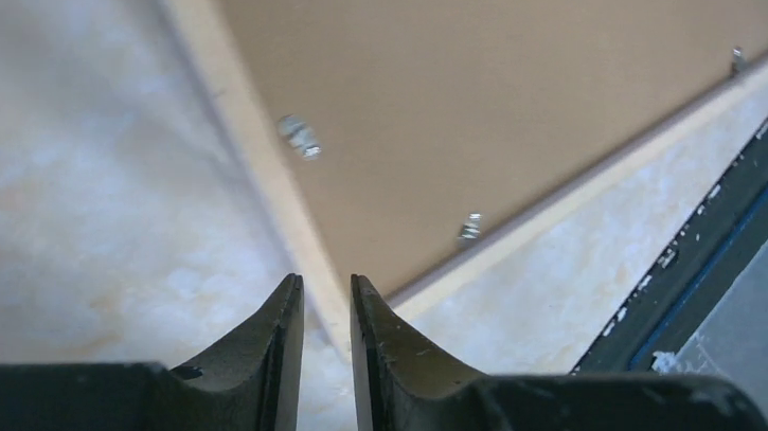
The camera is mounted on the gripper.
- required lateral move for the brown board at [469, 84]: right
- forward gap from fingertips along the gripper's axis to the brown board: 13 centimetres
